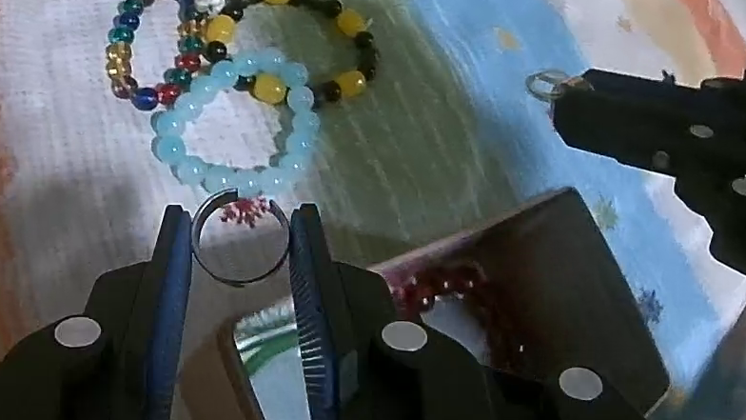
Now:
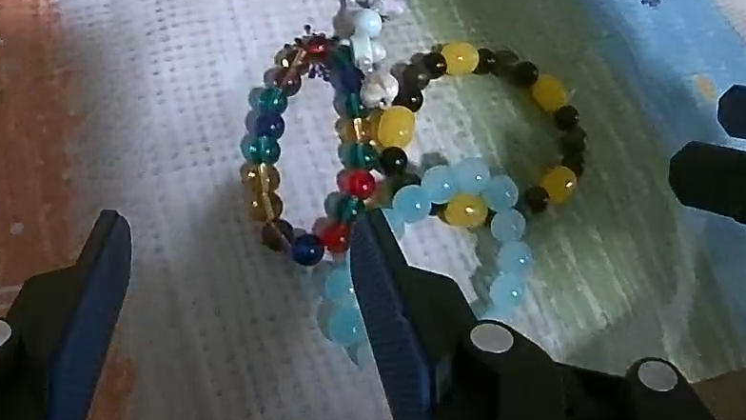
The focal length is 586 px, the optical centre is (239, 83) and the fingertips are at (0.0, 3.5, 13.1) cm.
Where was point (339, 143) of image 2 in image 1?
[178, 38]
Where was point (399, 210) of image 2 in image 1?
[214, 78]
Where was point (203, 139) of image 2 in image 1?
[81, 29]
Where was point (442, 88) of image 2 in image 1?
[262, 11]
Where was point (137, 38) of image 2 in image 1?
out of view
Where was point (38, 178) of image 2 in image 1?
out of view
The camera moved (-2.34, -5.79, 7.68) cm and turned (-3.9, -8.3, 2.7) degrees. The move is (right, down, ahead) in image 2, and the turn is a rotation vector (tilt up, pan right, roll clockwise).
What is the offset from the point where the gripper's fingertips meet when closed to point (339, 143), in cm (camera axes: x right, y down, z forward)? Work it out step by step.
Match in image 1: (178, 38)
Lens distortion: small
With the camera's turn undone = (178, 38) rotated by (3.9, 8.3, -2.7) degrees = (260, -1)
Shift in y = -1 - 143 = -144 px
Pixels from centre = -1 - 83 = -84 px
Depth = (focal length · move down - pixels from centre · move ahead) / shift = (586 · (-5.79) - (-84) · 7.68) / (-144) = (-3392.94 - (-645.12)) / (-144) = -2747.82 / (-144) = 19.1 cm
Right of the camera = (x - centre x) · depth / focal length = (339 - 239) · 19.1 / 586 = 3.3 cm
Down from the camera = (y - centre y) · depth / focal length = (143 - 83) · 19.1 / 586 = 2.0 cm
Offset = (right, down, depth) - fingertips = (3.3, 2.0, 19.1) - (0.0, 3.5, 13.1) = (3.3, -1.5, 6.0) cm
Between the fingers? no
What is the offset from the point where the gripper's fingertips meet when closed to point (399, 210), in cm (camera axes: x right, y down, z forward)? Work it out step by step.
Match in image 1: (214, 78)
Lens distortion: small
With the camera's turn undone = (214, 78) rotated by (3.9, 8.3, -2.7) degrees = (298, 37)
Shift in y = 37 - 210 = -173 px
Pixels from centre = 37 - 83 = -46 px
Depth = (focal length · move down - pixels from centre · move ahead) / shift = (586 · (-5.79) - (-46) · 7.68) / (-173) = (-3392.94 - (-353.28)) / (-173) = -3039.66 / (-173) = 17.6 cm
Right of the camera ≈ 5.0 cm
Down from the camera ≈ 4.0 cm
Offset = (right, down, depth) - fingertips = (5.0, 4.0, 17.6) - (0.0, 3.5, 13.1) = (5.0, 0.5, 4.5) cm
Between the fingers? no
